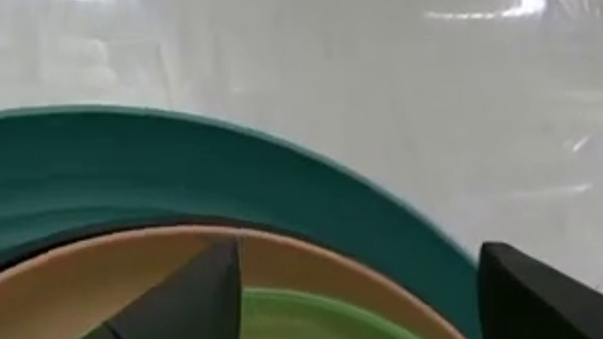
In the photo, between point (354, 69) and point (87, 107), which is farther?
point (354, 69)

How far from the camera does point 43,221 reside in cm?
17.9

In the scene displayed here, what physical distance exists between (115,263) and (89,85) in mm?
101

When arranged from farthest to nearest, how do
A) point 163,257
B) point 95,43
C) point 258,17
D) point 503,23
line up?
point 503,23 > point 258,17 > point 95,43 > point 163,257

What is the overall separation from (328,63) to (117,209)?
0.454ft

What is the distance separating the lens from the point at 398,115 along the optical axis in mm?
291

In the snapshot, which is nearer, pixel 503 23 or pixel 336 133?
pixel 336 133

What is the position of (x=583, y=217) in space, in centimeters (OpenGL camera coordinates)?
(12.7, -2.2, -29.3)

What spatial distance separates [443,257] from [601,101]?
19.5cm

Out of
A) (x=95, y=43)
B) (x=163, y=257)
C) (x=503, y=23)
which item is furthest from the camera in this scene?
(x=503, y=23)

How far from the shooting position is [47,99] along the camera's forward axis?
0.771ft

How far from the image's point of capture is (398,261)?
208 millimetres

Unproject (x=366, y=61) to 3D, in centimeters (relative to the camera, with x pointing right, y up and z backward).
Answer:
(3.0, 5.1, -30.4)

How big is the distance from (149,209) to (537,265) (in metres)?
0.127

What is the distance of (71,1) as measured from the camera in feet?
0.871

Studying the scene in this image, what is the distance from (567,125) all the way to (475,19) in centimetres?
7.6

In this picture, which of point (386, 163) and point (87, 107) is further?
point (386, 163)

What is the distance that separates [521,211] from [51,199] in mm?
193

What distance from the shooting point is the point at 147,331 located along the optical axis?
7.1 centimetres

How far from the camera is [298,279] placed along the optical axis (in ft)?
0.604

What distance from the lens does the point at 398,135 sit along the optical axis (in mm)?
283

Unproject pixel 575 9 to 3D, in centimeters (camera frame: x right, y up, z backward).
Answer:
(16.8, 9.8, -39.7)

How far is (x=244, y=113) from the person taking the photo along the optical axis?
26.2 cm
